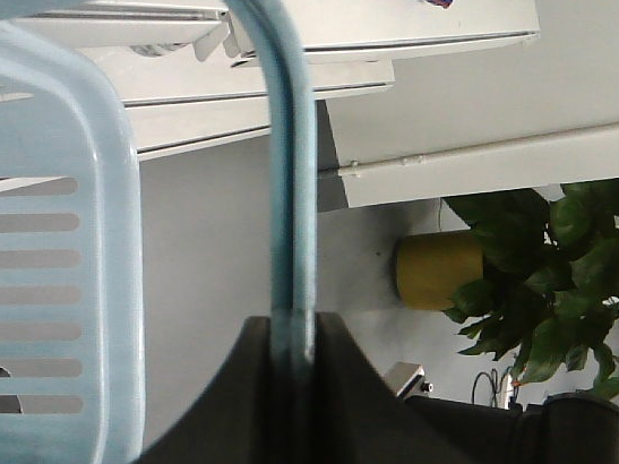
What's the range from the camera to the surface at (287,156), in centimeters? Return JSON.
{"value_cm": 10.2}
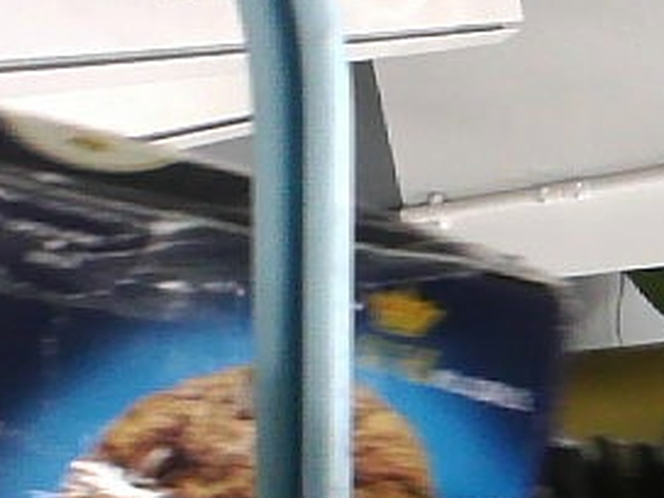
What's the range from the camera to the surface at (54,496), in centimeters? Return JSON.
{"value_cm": 16.1}
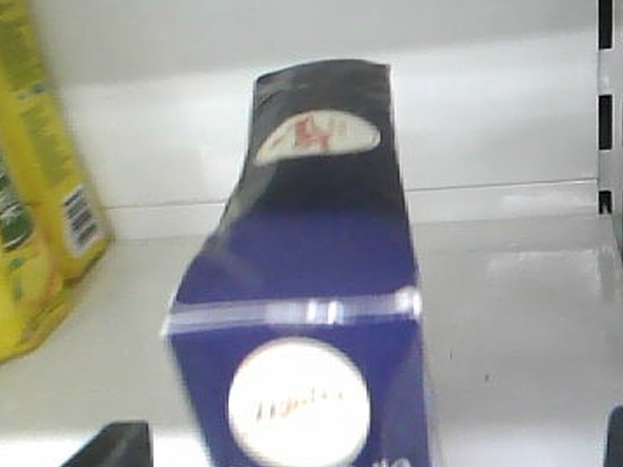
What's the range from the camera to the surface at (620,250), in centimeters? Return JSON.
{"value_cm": 38.6}
